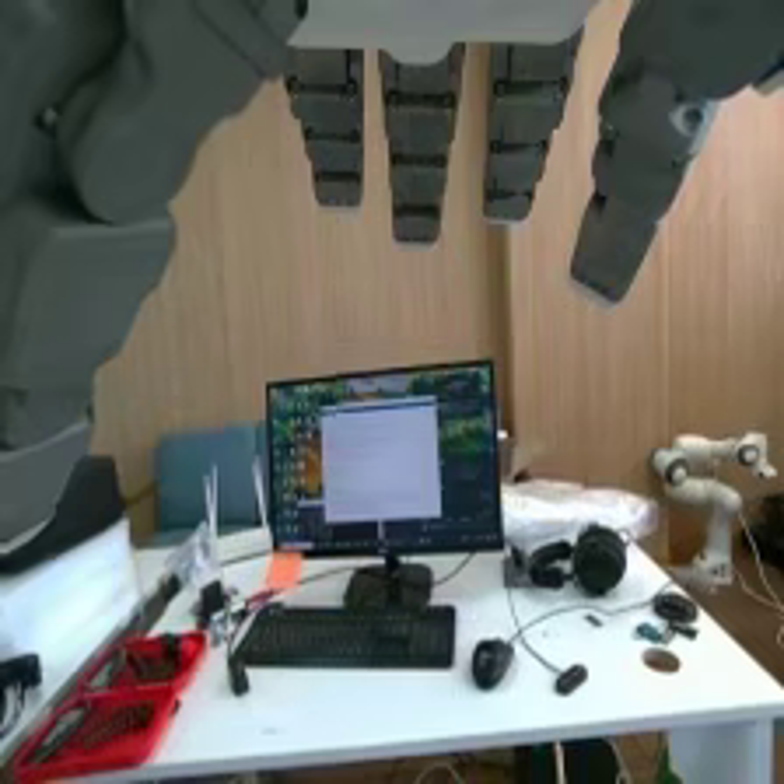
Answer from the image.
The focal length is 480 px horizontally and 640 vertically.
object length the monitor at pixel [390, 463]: 529 millimeters
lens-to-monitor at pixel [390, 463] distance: 1097 millimeters
